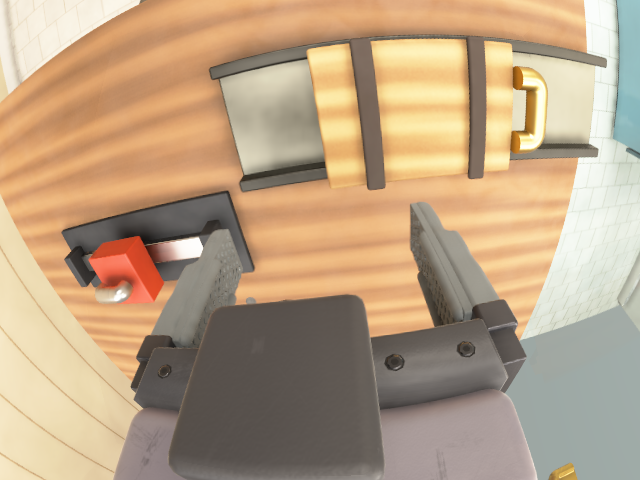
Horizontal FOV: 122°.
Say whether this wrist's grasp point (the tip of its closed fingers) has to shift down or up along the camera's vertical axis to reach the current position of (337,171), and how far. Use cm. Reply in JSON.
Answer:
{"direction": "up", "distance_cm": 4.2}

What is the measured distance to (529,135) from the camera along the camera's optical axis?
158 millimetres

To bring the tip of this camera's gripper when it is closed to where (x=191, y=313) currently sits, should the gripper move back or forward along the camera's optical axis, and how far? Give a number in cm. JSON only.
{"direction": "back", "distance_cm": 5.4}

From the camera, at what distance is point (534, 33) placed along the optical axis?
0.17 metres

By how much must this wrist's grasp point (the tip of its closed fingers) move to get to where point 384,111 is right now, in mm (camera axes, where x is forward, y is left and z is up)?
(5, -38, 75)

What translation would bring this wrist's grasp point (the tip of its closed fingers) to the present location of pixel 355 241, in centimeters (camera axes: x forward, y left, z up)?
(12.9, -3.4, -0.3)

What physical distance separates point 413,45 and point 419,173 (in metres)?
0.08

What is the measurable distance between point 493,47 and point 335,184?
0.14m

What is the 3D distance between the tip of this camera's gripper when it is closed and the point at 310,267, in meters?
0.15

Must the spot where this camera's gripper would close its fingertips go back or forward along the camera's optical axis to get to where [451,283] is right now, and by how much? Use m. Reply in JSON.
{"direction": "back", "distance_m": 0.063}

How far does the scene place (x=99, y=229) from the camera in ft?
0.89

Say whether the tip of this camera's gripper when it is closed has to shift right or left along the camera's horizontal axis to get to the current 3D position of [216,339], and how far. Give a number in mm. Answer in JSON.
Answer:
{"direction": "left", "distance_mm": 19}

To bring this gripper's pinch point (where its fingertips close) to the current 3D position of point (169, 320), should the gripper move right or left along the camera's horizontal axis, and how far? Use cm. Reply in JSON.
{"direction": "left", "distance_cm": 5.7}

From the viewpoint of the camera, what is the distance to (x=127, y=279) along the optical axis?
0.790ft

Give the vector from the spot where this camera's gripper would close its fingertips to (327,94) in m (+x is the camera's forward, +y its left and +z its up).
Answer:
(0.000, -0.004, 0.082)

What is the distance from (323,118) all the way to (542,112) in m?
0.14

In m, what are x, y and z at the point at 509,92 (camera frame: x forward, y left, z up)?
(0.151, -0.122, 0.095)

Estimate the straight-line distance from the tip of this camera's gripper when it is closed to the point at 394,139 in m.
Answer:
0.08

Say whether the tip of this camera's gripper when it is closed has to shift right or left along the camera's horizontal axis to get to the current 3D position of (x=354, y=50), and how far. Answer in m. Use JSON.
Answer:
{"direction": "right", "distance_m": 0.018}

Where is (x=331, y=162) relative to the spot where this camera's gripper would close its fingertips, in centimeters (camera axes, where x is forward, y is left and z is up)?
(2.4, -0.7, 4.7)
